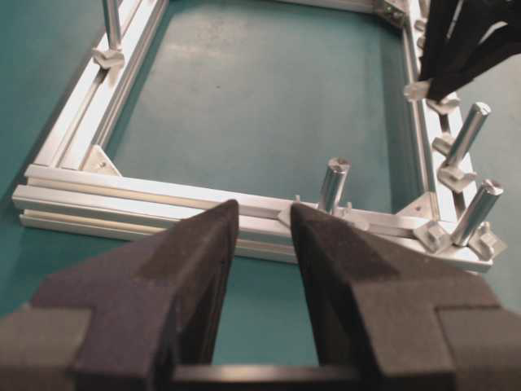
How far should the jaws open to grab the grey post at (475, 215) (inches)? It measures about 0.4 inches.
Estimate how far from the lens the grey post at (475, 215) is. [inches] About 11.8 inches.
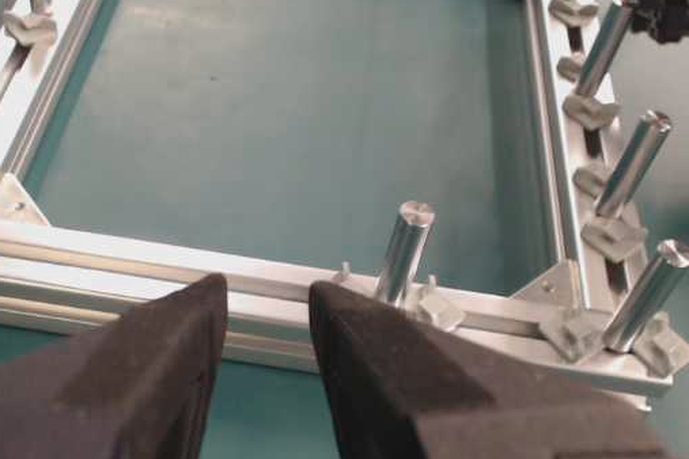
Estimate how far from the lens the grey post at (674, 254) is. [inches] About 11.1 inches.
